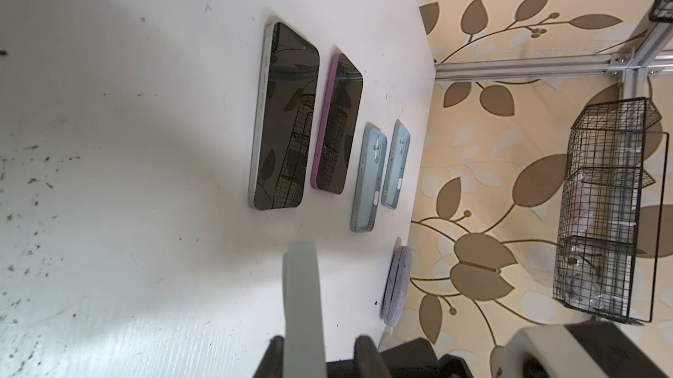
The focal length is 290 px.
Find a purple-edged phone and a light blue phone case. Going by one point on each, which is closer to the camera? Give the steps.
Purple-edged phone: pixel (343, 93), depth ≈ 34.3 cm
Light blue phone case: pixel (372, 157), depth ≈ 46.9 cm
Compare the depths: 34.3 < 46.9
Closer: purple-edged phone
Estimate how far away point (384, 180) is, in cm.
53.4
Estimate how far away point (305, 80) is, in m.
0.278
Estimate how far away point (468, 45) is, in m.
0.718
